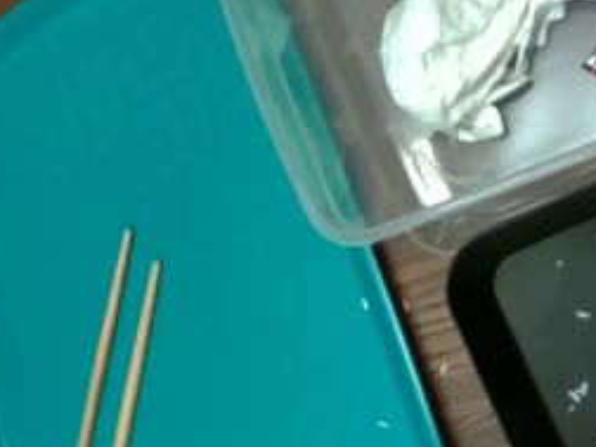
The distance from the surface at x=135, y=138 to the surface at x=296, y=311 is 145 millimeters.
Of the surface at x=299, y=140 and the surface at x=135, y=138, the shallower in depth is the surface at x=299, y=140.
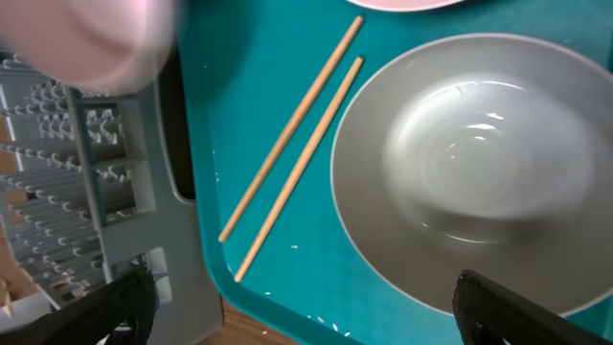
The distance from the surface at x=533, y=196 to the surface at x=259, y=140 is 189 millimeters.
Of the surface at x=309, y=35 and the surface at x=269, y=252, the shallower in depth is the surface at x=309, y=35.
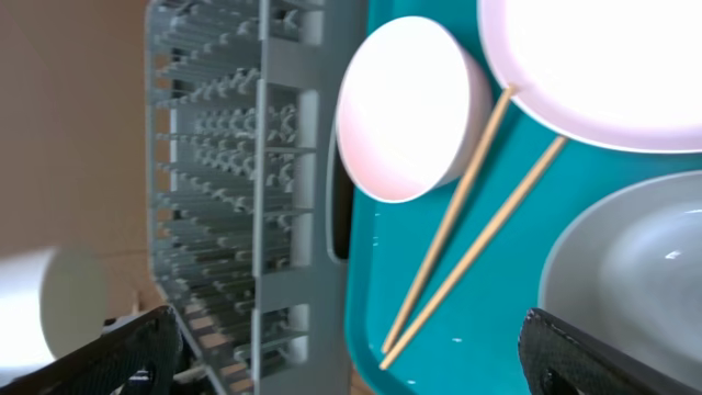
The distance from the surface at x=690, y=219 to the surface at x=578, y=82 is 83 millimeters.
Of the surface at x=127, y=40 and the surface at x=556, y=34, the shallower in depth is the surface at x=556, y=34.
